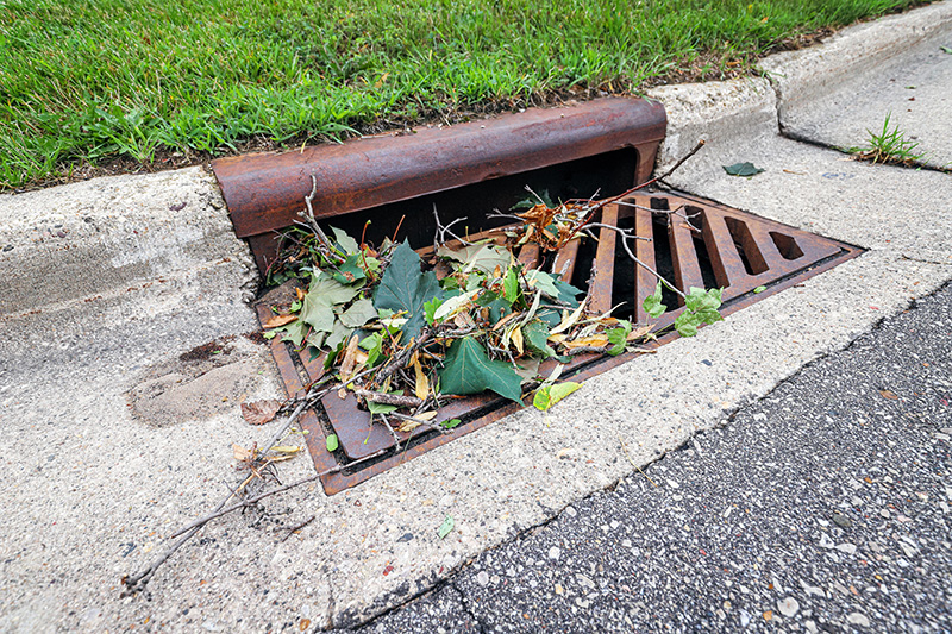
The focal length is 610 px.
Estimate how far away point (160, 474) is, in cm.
59.4
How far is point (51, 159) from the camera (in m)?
0.776
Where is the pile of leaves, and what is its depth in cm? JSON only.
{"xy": [457, 317], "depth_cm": 69.9}
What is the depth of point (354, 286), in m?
0.775
